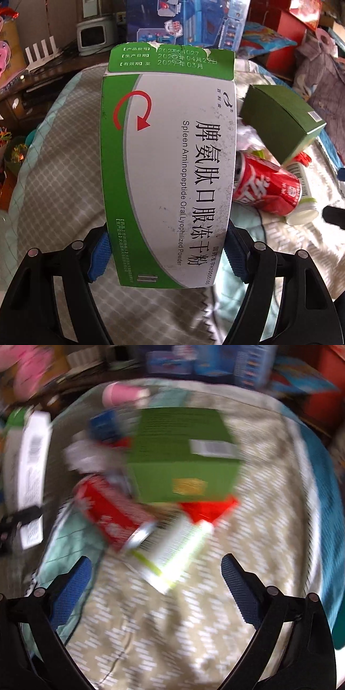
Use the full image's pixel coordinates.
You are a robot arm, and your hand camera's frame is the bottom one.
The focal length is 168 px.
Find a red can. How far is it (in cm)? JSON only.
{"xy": [112, 512], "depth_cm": 16.3}
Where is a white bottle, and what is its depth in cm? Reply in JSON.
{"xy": [174, 553], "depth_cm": 15.0}
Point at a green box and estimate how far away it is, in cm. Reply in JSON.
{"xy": [183, 460], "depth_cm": 12.0}
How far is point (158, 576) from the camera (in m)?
0.138
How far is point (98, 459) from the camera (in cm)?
18.4
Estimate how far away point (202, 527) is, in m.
0.162
